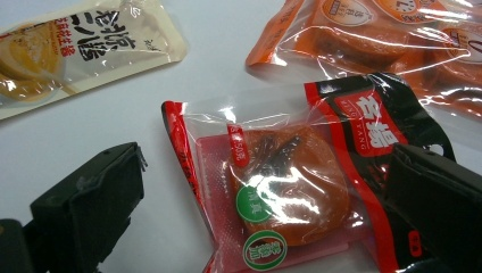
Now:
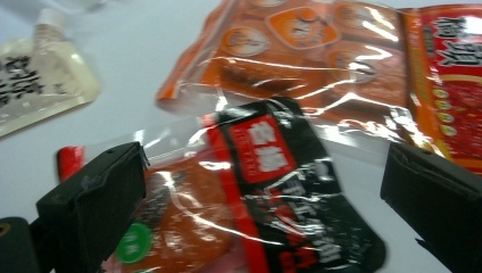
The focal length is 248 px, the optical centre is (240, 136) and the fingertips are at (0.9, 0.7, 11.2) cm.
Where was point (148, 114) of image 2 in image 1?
[239, 78]
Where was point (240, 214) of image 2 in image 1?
[357, 187]
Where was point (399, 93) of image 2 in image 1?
out of view
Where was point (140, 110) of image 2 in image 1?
[230, 74]
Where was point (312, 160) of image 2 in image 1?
[425, 142]
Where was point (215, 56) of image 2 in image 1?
[315, 24]
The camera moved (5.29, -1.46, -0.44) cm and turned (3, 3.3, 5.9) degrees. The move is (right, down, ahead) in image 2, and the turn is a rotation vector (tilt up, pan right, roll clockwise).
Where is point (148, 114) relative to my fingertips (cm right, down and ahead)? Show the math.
In image 1: (239, 78)
Lens distortion: small
With the camera's turn undone = (239, 78) rotated by (-3, -3.3, -5.9) degrees = (220, 93)
Parallax in x = 220 − 148 = 72 px
Pixels from centre = 220 − 240 = -20 px
Depth = (focal length × move right − pixels from centre × move ahead) ÷ parallax = (248 × 5.29 − (-20) × (-0.44)) ÷ 72 = (1311.92 − 8.8) ÷ 72 = 1303.12 ÷ 72 = 18.1 cm
Right of the camera = (x − centre x) × depth ÷ focal length = (148 − 240) × 18.1 ÷ 248 = -6.7 cm
Down from the camera = (y − centre y) × depth ÷ focal length = (114 − 136) × 18.1 ÷ 248 = -1.6 cm
Offset = (right, down, depth) − fingertips = (-6.7, -1.6, 18.1) − (0.9, 0.7, 11.2) = (-7.6, -2.3, 6.9) cm
If I closed now, would that point be between the fingertips? no
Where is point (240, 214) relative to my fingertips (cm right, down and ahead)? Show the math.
In image 1: (357, 187)
Lens distortion: small
With the camera's turn undone = (357, 187) rotated by (-3, -3.3, -5.9) degrees = (346, 188)
Parallax in x = 346 − 240 = 106 px
Pixels from centre = 346 − 240 = 106 px
Depth = (focal length × move right − pixels from centre × move ahead) ÷ parallax = (248 × 5.29 − 106 × (-0.44)) ÷ 106 = (1311.92 − (-46.64)) ÷ 106 = 1358.56 ÷ 106 = 12.8 cm
Right of the camera = (x − centre x) × depth ÷ focal length = (240 − 240) × 12.8 ÷ 248 = 0.0 cm
Down from the camera = (y − centre y) × depth ÷ focal length = (214 − 136) × 12.8 ÷ 248 = 4.0 cm
Offset = (right, down, depth) − fingertips = (0.0, 4.0, 12.8) − (0.9, 0.7, 11.2) = (-0.9, 3.3, 1.6) cm
If I closed now, would that point be between the fingertips? no
